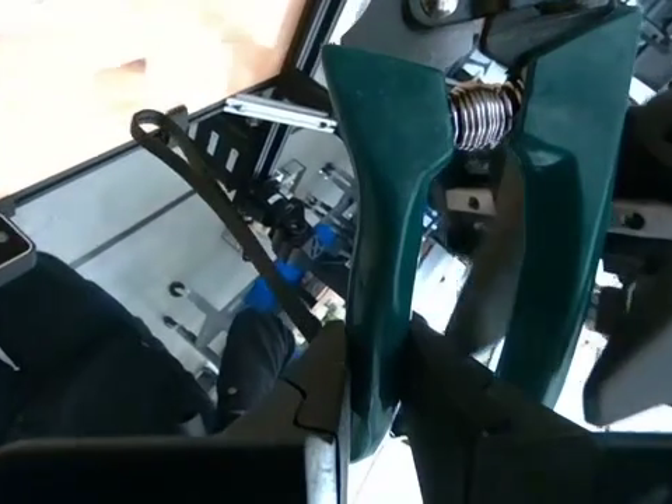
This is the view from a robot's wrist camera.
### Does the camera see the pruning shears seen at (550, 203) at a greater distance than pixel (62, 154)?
no

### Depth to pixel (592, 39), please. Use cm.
8.1

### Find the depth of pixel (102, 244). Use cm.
224.5

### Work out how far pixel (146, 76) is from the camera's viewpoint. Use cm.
40.0

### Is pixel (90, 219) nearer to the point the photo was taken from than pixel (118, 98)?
no

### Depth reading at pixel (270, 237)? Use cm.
81.8

